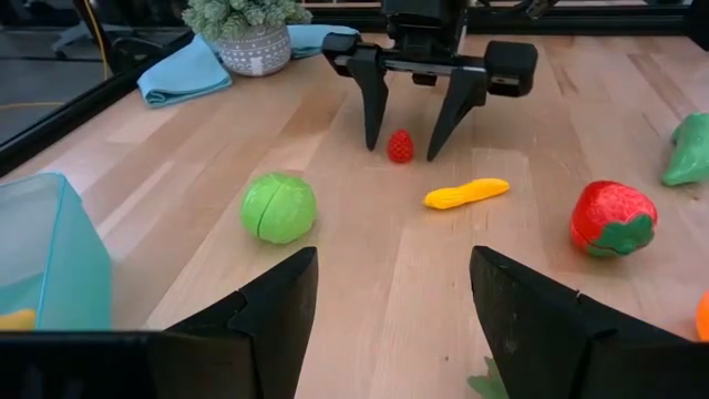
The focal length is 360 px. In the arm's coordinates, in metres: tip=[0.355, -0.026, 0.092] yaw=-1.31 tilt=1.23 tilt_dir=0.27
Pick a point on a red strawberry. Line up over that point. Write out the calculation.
Red strawberry: pixel (609, 217)
Where the gripper would land: below the image
Gap right in the image ≈ 0.131 m
Gap up in the image ≈ 0.078 m
Image right, in the arm's axes = (cos(yaw), sin(yaw)) = (cos(-1.31), sin(-1.31)) = (0.258, -0.966)
Image up, in the arm's axes = (-sin(yaw), cos(yaw)) = (0.966, 0.258)
Move = gap right × image right + gap up × image up = 0.131 × (0.258, -0.966) + 0.078 × (0.966, 0.258) = (0.109, -0.106) m
Target = tip + move = (0.355, -0.026) + (0.109, -0.106) = (0.464, -0.132) m
Distance to move = √(0.109² + (-0.106)²) = 0.152 m
Already lined up (within 0.02 m)? 0.152 ≥ 0.02, so no
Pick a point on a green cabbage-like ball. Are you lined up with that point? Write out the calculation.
Green cabbage-like ball: pixel (278, 207)
Where the gripper would land: below the image
Gap right in the image ≈ -0.062 m
Gap up in the image ≈ 0.104 m
Image right, in the arm's axes = (cos(yaw), sin(yaw)) = (cos(-1.31), sin(-1.31)) = (0.258, -0.966)
Image up, in the arm's axes = (-sin(yaw), cos(yaw)) = (0.966, 0.258)
Move = gap right × image right + gap up × image up = -0.062 × (0.258, -0.966) + 0.104 × (0.966, 0.258) = (0.084, 0.087) m
Target = tip + move = (0.355, -0.026) + (0.084, 0.087) = (0.439, 0.061) m
Distance to move = √(0.084² + 0.087²) = 0.121 m
Lined up (within 0.02 m)? 0.121 ≥ 0.02, so no
